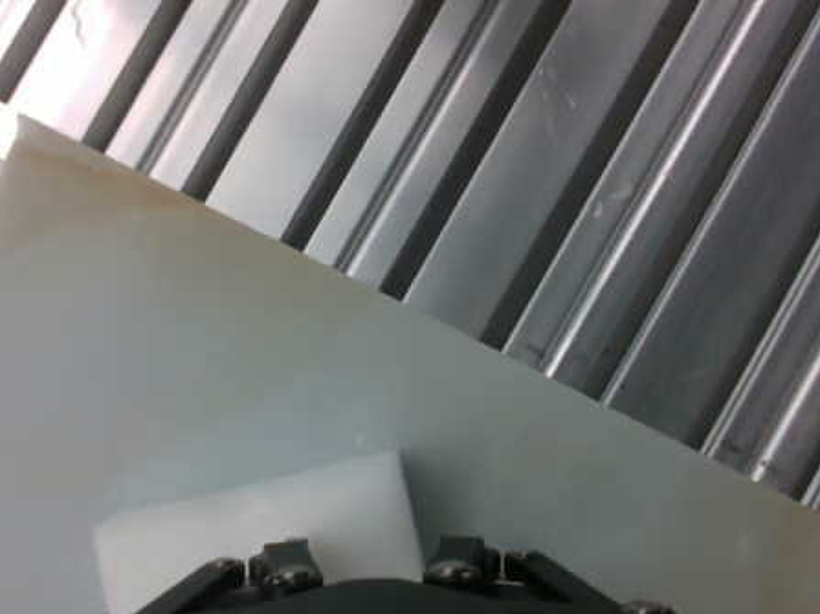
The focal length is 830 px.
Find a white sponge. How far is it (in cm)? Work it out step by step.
Position in the image: (338, 504)
Opposite edges: (102, 575), (411, 513)
Apparent size = √((411 - 102)² + (575 - 513)²) = 315 px
True size ≈ 9.9 cm
Distance = focal length × true size / apparent size = 830 × 9.9 / 315 = 26.1 cm
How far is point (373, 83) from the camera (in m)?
0.299
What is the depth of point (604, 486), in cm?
29.1
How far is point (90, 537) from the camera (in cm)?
29.4
